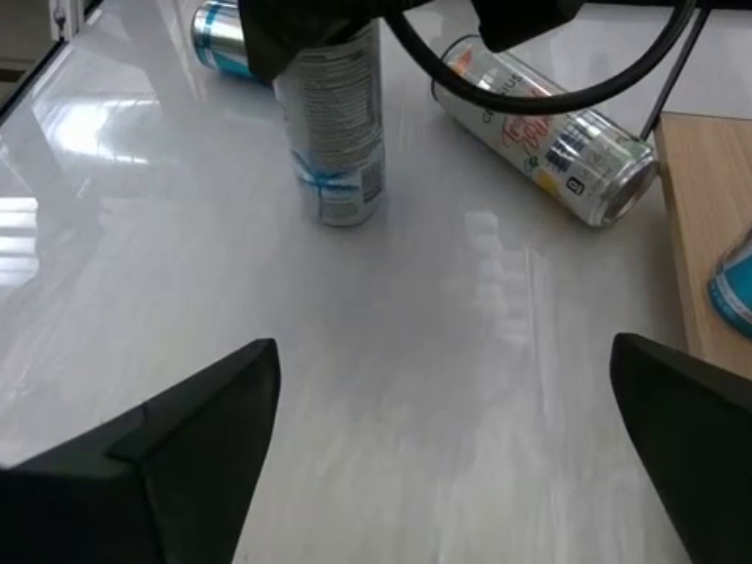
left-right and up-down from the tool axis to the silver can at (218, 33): 14.5 centimetres to the left and 9.7 centimetres up.
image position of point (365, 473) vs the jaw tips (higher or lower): Lower.
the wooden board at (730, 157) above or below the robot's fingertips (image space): Above.
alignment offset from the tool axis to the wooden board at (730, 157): 18.9 centimetres to the right and 1.9 centimetres up.
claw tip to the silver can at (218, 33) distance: 36.9 centimetres.
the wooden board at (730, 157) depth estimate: 29.8 centimetres.
